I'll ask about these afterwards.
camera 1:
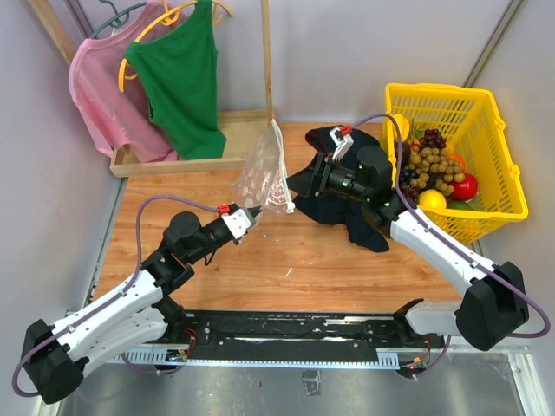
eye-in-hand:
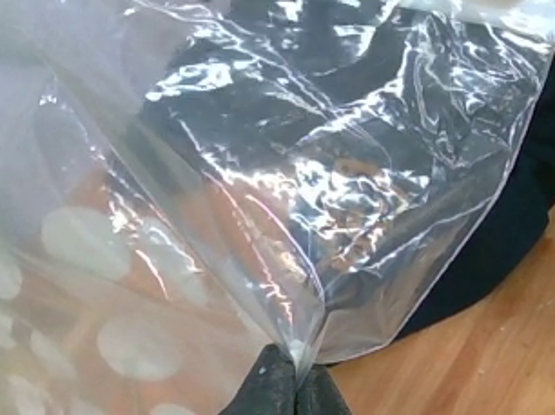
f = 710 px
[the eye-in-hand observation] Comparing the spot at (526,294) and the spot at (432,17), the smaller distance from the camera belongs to the spot at (432,17).
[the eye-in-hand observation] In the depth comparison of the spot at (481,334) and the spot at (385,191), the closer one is the spot at (385,191).
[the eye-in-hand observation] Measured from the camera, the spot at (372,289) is 12.7 cm away.
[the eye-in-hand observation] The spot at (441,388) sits 39.1 cm from the camera.
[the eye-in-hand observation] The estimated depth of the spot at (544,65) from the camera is 12.1 cm.
